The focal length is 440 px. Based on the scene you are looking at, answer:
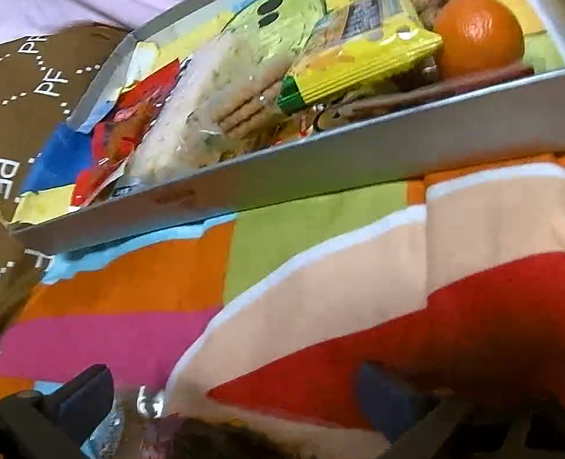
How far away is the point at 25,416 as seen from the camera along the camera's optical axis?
0.071 metres

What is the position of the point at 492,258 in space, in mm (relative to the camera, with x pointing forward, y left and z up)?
(119, -63, -7)

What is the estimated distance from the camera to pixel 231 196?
0.187 metres

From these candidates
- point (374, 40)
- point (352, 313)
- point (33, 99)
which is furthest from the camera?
point (33, 99)

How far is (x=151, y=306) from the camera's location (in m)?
0.203

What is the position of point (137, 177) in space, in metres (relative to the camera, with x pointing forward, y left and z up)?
(0.207, 0.072, 0.027)

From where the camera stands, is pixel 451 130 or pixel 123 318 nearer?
pixel 451 130

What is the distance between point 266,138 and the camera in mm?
190

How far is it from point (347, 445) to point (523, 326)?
0.072 meters

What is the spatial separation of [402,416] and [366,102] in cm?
8.9

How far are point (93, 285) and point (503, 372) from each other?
0.219m

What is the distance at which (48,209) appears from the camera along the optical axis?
280 mm

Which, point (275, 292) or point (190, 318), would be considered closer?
point (275, 292)

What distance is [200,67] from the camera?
241mm

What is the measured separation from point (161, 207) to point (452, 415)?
6.29 inches

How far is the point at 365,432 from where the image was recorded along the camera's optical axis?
0.136 metres

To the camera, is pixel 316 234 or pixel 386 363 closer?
pixel 386 363

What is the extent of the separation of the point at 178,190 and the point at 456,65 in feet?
0.400

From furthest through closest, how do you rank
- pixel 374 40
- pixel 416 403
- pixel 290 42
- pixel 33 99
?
pixel 33 99 → pixel 290 42 → pixel 374 40 → pixel 416 403

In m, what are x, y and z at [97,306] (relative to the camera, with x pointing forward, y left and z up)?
(0.223, 0.102, -0.042)

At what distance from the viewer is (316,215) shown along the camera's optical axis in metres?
0.173

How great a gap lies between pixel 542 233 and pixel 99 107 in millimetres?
352

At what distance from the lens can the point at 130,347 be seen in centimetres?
20.1
